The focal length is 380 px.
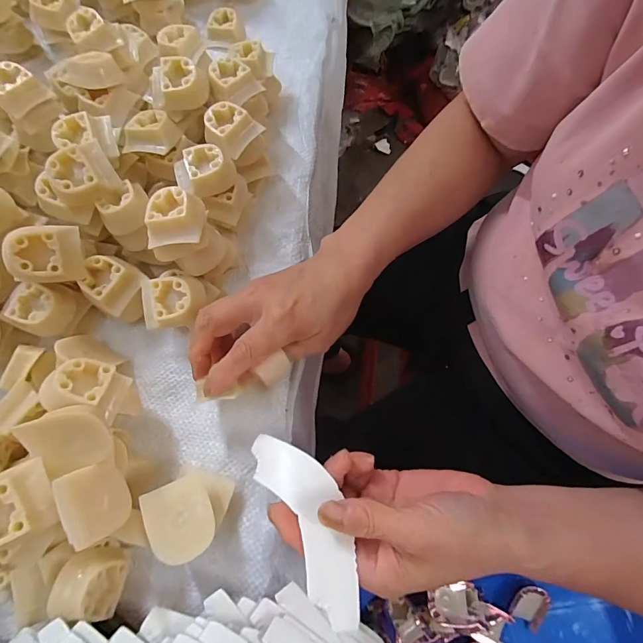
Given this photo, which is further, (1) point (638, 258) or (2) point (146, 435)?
(2) point (146, 435)

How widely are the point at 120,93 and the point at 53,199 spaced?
112mm

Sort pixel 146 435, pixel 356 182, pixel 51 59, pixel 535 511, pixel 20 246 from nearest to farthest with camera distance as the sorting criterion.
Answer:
pixel 535 511 < pixel 20 246 < pixel 146 435 < pixel 51 59 < pixel 356 182

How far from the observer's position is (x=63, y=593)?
219mm

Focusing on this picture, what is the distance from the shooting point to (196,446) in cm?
28.5

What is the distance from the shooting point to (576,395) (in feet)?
0.869

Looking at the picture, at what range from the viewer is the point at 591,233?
22.1cm

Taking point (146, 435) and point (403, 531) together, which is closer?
point (403, 531)

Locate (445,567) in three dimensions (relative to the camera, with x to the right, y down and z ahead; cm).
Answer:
(6.6, 13.1, 20.3)

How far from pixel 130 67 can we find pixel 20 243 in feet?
0.678

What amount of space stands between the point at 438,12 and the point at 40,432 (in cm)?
144.1

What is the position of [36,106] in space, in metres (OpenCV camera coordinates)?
(-0.240, -0.181, 0.322)

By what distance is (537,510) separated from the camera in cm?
23.1

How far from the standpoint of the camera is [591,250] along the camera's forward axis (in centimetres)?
22.3

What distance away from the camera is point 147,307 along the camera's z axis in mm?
288

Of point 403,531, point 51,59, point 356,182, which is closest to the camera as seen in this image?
point 403,531

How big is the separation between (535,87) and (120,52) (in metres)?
0.339

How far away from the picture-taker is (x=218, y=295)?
0.309 meters

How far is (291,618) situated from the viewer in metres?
0.231

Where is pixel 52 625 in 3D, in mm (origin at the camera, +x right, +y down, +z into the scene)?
(-152, 171, 216)

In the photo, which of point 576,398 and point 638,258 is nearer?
point 638,258

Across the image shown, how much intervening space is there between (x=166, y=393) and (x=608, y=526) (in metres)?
0.311

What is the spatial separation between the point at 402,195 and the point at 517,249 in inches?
3.88
